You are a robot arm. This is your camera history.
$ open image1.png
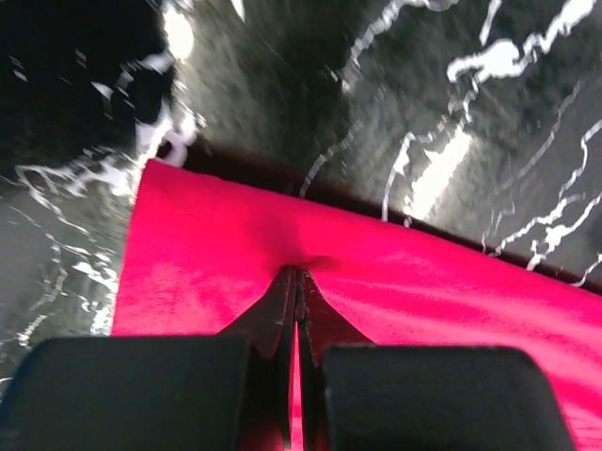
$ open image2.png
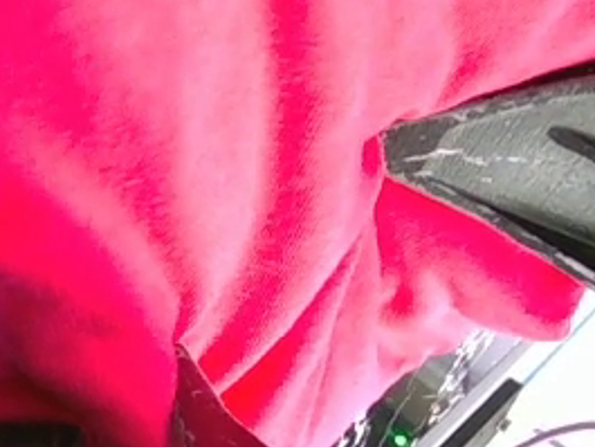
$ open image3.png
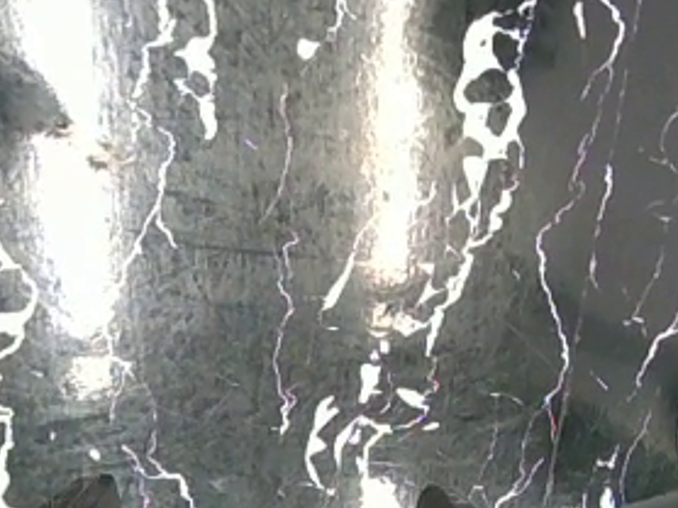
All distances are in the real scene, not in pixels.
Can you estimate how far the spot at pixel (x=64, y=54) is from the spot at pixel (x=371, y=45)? 8.6 cm
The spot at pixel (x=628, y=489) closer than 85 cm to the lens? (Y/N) Y
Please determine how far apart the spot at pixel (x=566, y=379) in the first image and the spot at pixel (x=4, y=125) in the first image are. 27.2 cm
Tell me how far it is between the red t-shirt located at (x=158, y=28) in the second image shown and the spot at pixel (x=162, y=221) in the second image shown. 2.5 cm
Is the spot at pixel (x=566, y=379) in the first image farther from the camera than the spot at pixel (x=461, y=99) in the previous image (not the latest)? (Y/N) Y
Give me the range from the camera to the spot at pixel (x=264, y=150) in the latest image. 27.3 cm
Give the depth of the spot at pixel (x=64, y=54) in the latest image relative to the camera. 24.0 cm
